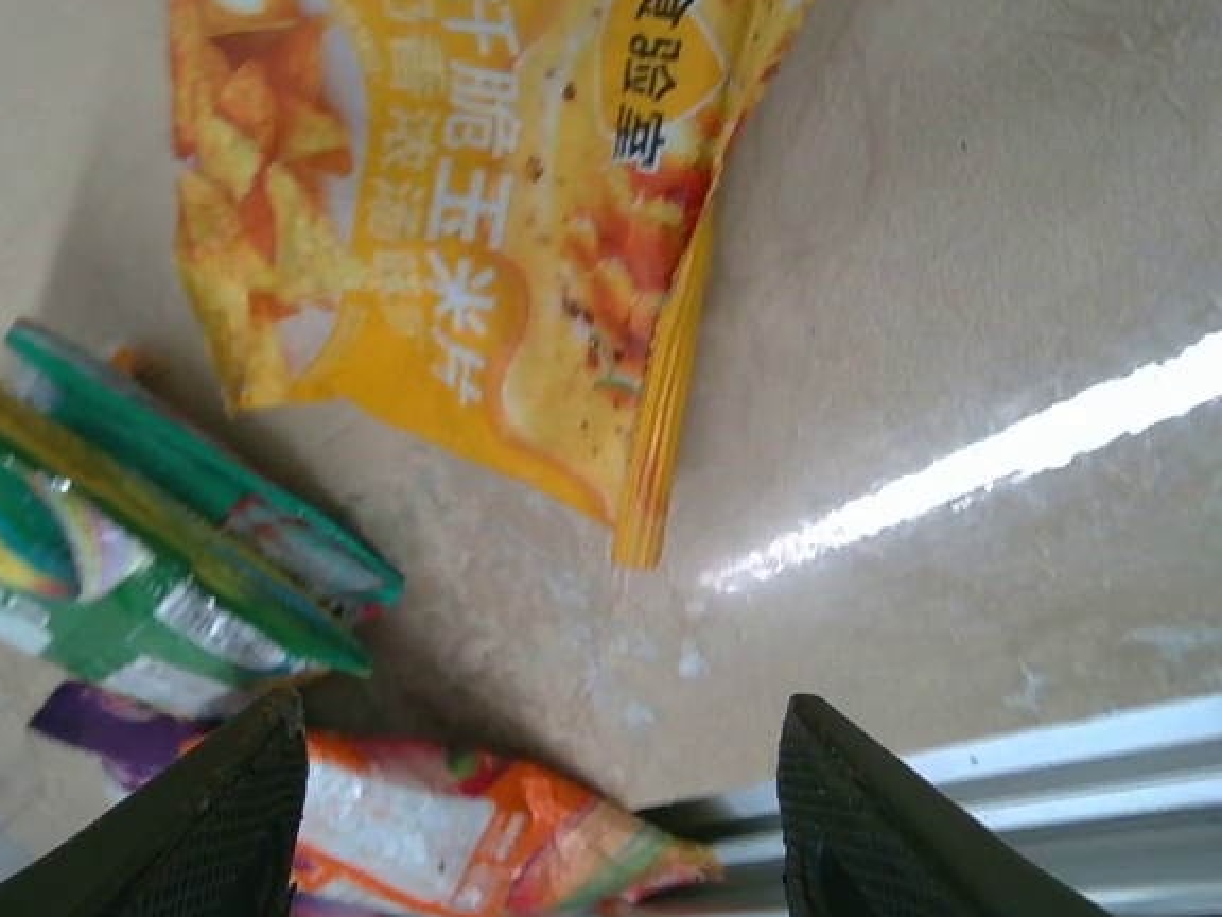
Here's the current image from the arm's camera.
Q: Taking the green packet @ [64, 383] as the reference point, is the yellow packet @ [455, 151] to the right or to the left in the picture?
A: right
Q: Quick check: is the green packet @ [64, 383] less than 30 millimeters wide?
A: Yep
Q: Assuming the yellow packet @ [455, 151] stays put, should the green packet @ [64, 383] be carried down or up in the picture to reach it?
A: up
